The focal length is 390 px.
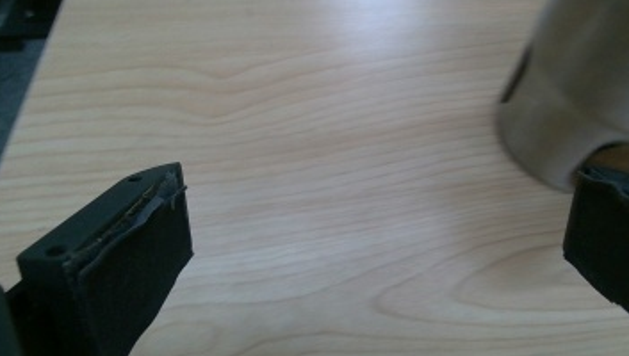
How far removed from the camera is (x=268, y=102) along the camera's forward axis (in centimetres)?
18.6

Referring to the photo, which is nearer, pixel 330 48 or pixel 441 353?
pixel 441 353

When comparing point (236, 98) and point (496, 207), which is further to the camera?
point (236, 98)

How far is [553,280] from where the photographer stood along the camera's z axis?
0.14 metres

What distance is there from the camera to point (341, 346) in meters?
0.13

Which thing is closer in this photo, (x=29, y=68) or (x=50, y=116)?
(x=50, y=116)

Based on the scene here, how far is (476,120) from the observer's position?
0.580ft

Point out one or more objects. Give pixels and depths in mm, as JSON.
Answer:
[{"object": "cup", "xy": [624, 64], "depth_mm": 103}]

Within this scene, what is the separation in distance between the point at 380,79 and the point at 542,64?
7.8 centimetres

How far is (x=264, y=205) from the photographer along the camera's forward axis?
159 mm

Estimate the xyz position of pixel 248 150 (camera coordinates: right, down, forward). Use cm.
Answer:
(-2.9, -1.2, 17.3)

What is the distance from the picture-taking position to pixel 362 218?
0.15m

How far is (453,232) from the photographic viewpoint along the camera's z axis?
5.87 inches

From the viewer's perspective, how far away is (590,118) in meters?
0.12

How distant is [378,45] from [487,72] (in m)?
0.06

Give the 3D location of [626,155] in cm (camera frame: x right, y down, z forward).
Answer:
(10.7, -0.8, 12.6)

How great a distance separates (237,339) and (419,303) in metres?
0.06

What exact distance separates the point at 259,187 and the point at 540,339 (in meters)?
0.12
